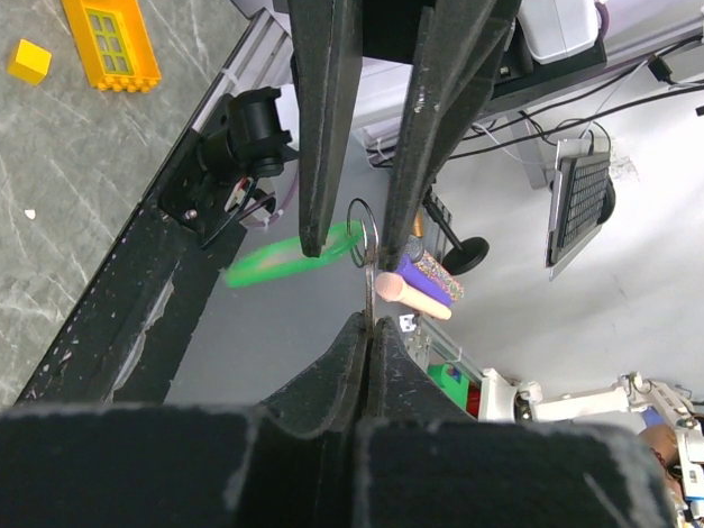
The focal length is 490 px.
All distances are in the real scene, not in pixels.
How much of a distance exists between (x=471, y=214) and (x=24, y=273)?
1.00 meters

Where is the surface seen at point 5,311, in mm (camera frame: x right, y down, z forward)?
(-296, 41, 439)

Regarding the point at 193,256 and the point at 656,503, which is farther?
the point at 193,256

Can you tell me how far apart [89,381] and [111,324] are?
2.27 inches

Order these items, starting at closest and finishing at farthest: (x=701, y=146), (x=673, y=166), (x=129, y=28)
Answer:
1. (x=129, y=28)
2. (x=701, y=146)
3. (x=673, y=166)

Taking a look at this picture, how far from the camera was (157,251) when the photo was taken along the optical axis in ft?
1.81

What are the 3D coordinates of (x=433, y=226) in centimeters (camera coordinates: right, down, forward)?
(17.8, -8.1, 103.5)

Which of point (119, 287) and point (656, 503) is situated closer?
point (656, 503)

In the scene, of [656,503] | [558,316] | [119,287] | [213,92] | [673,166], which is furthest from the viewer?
[558,316]

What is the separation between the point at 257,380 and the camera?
61.7cm

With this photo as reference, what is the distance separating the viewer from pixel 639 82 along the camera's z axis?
24.72 inches

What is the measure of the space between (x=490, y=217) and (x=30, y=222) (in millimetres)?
1014

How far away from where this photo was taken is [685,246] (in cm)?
117.6

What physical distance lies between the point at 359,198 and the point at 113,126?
41.1 cm

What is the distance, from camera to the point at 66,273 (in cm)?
48.1

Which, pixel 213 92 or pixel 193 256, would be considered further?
pixel 213 92

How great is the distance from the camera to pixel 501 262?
4.580 feet

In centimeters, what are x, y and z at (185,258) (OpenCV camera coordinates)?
(-18.9, -0.6, 57.5)

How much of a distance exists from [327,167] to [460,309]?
1.63 meters

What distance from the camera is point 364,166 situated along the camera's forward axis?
0.88 m

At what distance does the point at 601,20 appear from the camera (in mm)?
413

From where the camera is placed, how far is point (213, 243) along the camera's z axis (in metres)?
0.60

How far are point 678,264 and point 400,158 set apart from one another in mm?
1435
